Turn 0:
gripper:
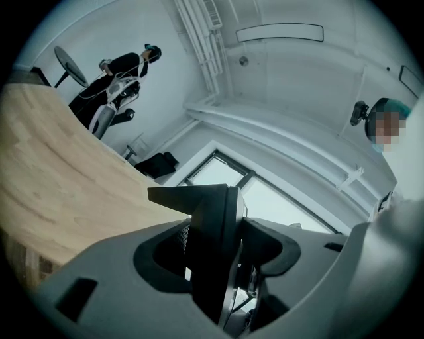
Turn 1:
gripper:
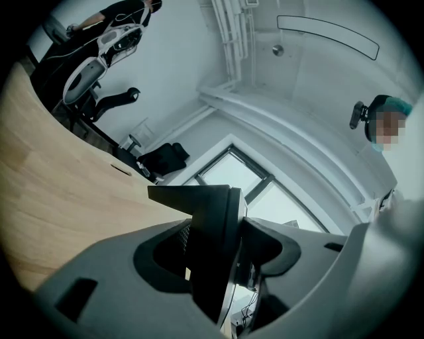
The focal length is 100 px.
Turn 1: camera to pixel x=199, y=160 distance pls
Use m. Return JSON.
{"value_m": 1.61}
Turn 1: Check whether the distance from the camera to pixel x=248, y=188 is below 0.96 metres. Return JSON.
{"value": false}
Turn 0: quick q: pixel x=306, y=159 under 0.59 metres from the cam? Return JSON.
{"value": false}
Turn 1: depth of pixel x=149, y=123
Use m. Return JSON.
{"value_m": 1.61}
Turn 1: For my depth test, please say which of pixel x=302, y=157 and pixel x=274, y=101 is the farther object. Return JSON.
{"value": "pixel x=274, y=101"}
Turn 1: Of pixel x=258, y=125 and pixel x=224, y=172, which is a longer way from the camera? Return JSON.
{"value": "pixel x=224, y=172"}
